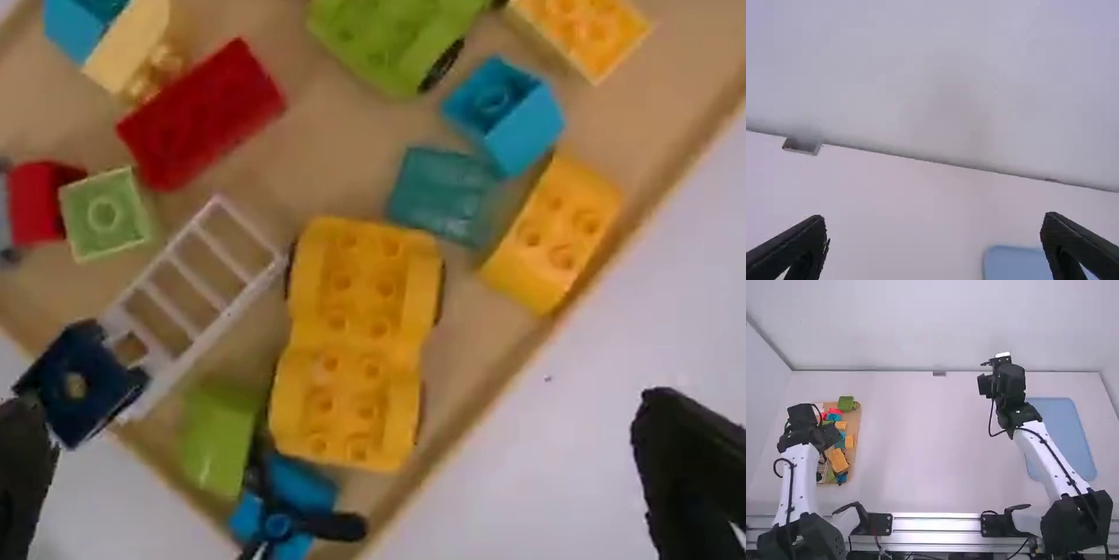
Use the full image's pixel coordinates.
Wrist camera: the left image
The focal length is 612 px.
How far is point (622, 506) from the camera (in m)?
0.253
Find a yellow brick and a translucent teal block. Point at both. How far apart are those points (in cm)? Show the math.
Yellow brick: pixel (556, 233), depth ≈ 23.9 cm
Translucent teal block: pixel (440, 194), depth ≈ 25.0 cm
Offset in the image plane ≈ 4.6 cm
Depth offset = 25.0 - 23.9 = 1.1 cm
Distance = sqrt(offset in the image plane^2 + depth offset^2) = sqrt(4.6^2 + 1.1^2) = 4.7 cm
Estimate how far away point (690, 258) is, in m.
0.256
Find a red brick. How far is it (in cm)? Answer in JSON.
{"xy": [198, 116], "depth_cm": 25.3}
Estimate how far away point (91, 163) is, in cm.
27.7
